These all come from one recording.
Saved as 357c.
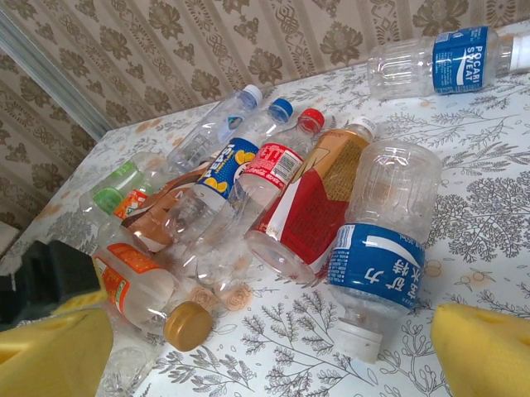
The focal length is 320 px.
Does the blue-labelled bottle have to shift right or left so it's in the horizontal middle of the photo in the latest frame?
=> left
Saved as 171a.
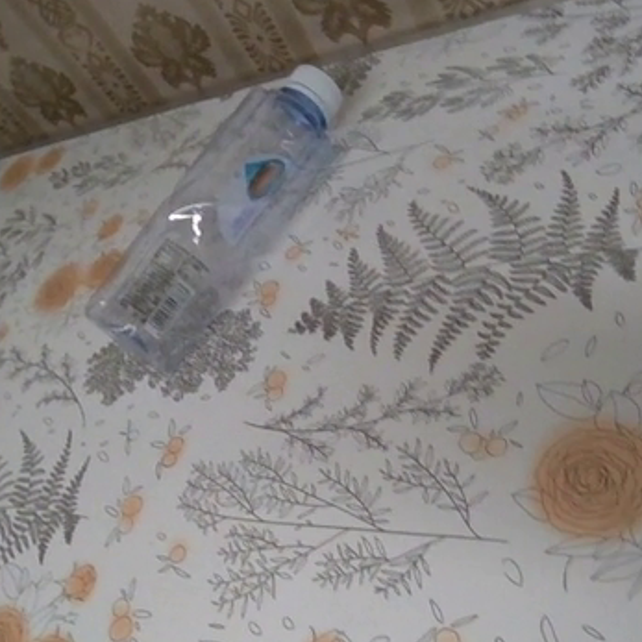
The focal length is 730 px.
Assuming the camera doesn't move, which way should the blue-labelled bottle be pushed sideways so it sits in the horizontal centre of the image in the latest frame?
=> right
